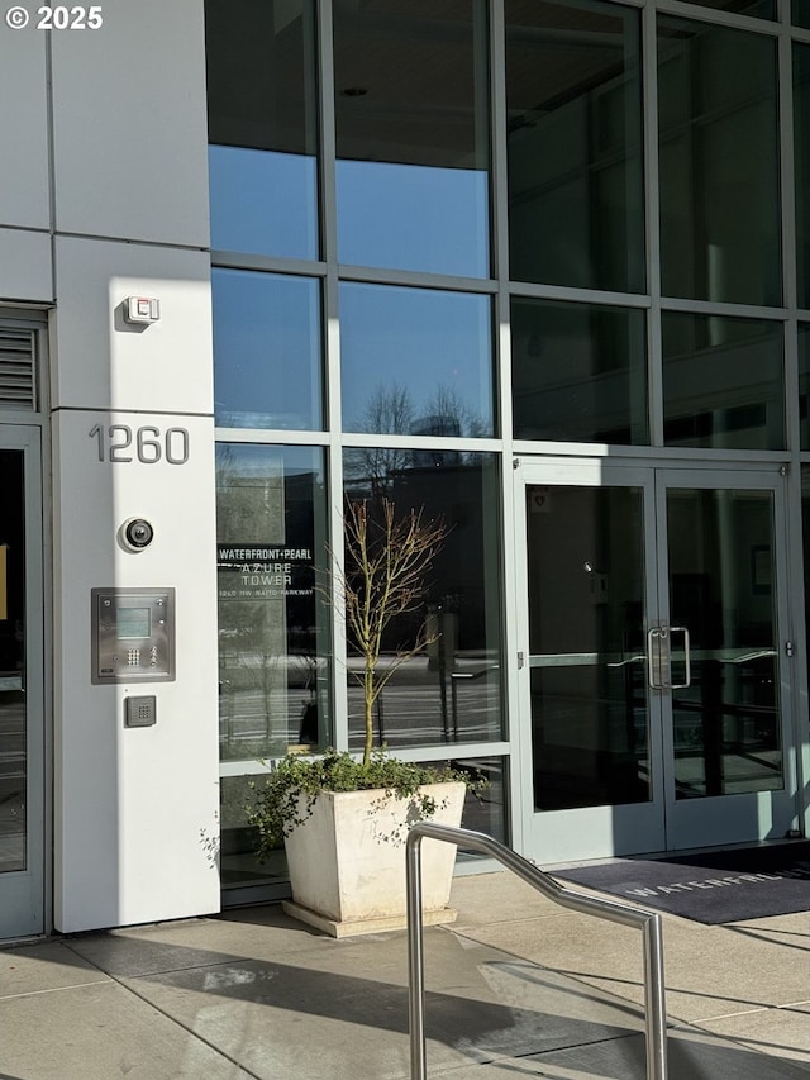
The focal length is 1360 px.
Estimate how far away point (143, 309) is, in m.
6.01
